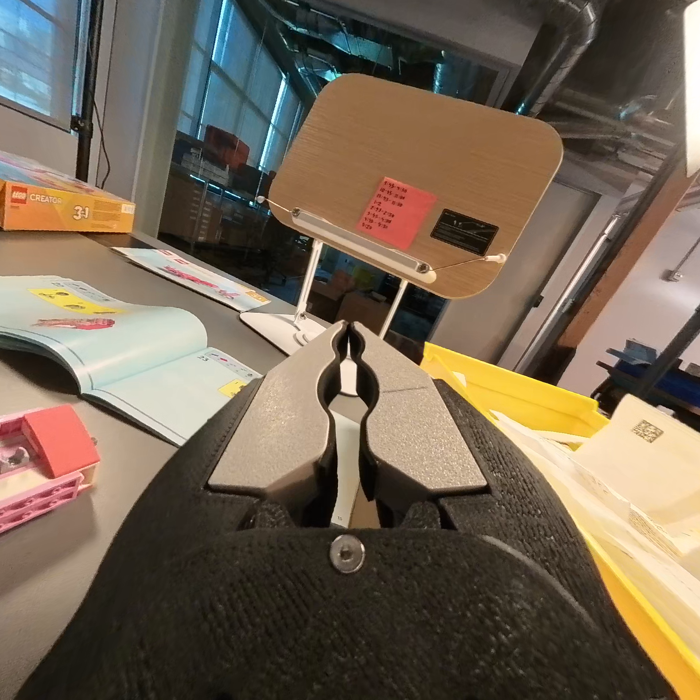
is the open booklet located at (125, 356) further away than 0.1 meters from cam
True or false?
true
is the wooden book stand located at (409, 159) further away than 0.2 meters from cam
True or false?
true
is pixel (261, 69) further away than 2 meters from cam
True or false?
true
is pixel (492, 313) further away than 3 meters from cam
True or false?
true
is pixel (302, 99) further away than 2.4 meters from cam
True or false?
true
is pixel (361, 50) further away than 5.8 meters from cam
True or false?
false
